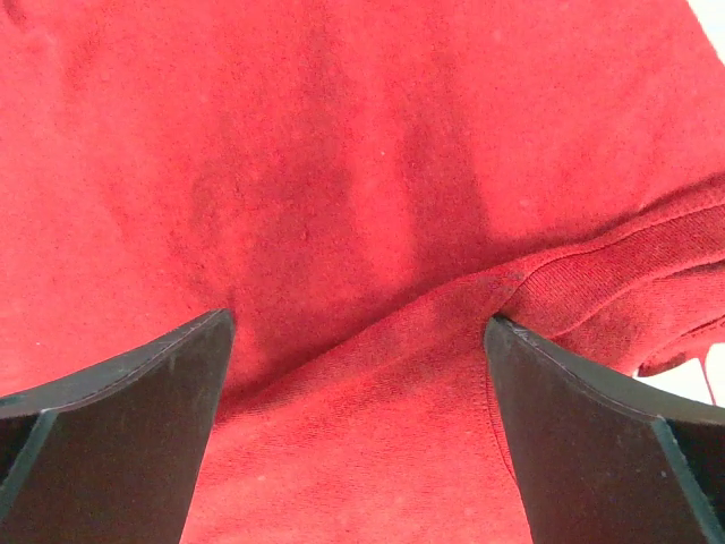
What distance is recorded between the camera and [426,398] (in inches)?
6.13

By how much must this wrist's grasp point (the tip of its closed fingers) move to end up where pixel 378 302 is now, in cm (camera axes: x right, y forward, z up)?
(0.8, 0.1, 0.8)

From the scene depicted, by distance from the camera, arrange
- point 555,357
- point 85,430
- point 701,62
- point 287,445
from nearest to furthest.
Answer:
1. point 85,430
2. point 555,357
3. point 701,62
4. point 287,445

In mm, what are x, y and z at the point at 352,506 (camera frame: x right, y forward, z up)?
(-4, 166, -88)

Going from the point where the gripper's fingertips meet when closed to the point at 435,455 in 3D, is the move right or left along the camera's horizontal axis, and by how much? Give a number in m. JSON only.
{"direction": "right", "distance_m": 0.029}

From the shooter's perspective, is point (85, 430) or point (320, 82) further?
point (320, 82)

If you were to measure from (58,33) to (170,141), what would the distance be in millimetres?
47

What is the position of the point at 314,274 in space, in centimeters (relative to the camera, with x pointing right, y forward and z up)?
(-1.7, 15.0, -0.1)

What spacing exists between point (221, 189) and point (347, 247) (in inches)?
1.80

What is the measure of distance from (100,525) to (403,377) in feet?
0.32

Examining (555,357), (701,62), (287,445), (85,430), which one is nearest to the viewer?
(85,430)

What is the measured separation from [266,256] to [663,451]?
0.392ft

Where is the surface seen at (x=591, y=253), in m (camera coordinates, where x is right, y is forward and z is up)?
(0.072, 0.139, 0.006)

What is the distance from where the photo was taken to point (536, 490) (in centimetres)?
10.6

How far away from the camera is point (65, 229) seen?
0.499ft

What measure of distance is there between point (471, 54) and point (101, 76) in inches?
4.60

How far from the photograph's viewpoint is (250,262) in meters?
0.15

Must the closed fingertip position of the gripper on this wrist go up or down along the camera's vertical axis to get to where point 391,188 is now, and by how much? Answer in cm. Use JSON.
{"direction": "up", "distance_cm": 4.4}

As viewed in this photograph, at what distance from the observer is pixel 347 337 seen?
0.15m

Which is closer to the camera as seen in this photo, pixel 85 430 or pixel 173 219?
pixel 85 430

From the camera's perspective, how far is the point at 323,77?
0.14 meters

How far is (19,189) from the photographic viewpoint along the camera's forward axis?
0.493 ft

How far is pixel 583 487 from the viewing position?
0.272ft

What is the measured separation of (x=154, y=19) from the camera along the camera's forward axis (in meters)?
0.14

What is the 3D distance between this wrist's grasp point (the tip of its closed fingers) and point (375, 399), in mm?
29

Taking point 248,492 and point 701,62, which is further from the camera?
point 248,492

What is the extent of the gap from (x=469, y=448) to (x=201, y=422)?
93mm
